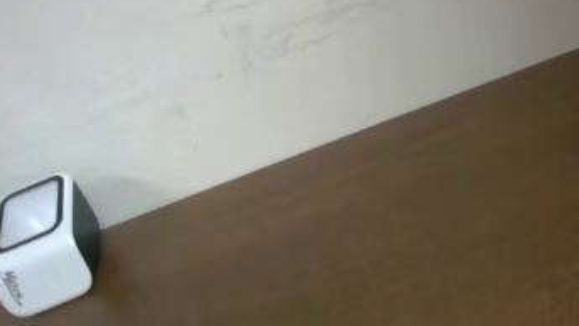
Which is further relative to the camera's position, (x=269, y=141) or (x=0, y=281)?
(x=269, y=141)

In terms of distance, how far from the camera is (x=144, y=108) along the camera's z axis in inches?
23.55

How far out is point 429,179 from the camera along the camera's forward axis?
483 millimetres

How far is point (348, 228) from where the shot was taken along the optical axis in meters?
0.461

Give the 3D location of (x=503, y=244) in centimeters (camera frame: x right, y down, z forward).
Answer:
(15.0, 5.7, 37.4)

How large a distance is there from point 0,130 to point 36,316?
206 mm

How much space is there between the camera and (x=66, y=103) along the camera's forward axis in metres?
0.591

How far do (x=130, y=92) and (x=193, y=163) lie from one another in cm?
10.2

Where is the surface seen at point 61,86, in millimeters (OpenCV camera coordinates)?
(-238, -79, 583)

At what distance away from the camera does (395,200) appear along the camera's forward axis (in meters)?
0.475

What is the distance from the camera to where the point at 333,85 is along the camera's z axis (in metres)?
0.604

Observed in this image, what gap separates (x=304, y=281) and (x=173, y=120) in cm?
26.9

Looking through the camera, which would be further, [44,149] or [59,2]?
[44,149]

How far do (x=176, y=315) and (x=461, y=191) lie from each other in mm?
255

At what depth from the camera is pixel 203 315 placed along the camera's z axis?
42.9cm

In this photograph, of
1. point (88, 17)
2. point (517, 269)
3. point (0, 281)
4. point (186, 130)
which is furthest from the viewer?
point (186, 130)

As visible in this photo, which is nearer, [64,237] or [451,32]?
[64,237]

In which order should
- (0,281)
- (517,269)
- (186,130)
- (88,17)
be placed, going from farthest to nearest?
(186,130), (88,17), (0,281), (517,269)

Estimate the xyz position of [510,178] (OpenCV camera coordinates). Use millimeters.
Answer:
(180, 13, 440)

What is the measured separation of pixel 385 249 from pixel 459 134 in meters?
0.178

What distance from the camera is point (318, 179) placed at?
560 millimetres

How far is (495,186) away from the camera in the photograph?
0.438 meters

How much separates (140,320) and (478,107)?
391mm
